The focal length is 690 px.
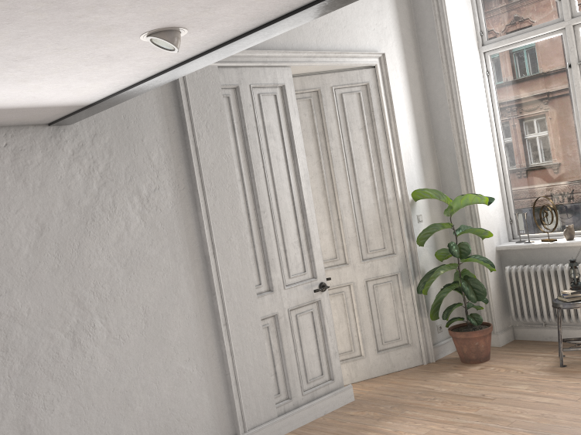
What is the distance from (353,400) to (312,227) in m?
1.48

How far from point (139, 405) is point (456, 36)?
4520mm

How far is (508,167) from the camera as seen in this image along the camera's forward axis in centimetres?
692

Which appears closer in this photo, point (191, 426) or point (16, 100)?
point (16, 100)

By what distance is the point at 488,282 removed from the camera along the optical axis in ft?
21.9

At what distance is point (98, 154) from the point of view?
435 centimetres

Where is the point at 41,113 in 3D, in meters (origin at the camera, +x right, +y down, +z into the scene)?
(-1.38, -0.57, 3.74)

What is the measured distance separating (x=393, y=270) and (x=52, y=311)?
3.34 meters

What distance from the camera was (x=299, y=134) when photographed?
5646 mm

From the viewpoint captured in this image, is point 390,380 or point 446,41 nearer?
point 390,380

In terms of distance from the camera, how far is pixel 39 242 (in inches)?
158

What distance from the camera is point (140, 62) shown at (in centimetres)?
293

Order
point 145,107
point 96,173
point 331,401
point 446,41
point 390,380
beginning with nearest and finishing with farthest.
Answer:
point 96,173 → point 145,107 → point 331,401 → point 390,380 → point 446,41

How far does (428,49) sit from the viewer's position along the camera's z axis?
6.78 m

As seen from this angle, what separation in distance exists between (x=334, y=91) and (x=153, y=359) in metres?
3.02

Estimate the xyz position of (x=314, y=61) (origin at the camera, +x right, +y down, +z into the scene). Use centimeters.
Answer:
(20, -131, 580)

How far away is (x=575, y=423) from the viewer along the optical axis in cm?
458

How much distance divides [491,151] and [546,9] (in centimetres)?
138

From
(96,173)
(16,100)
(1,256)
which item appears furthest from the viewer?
(96,173)

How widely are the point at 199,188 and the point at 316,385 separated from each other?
75.1 inches

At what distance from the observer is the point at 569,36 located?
20.6 ft

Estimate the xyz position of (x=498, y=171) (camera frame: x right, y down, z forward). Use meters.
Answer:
(2.07, -0.46, 6.95)
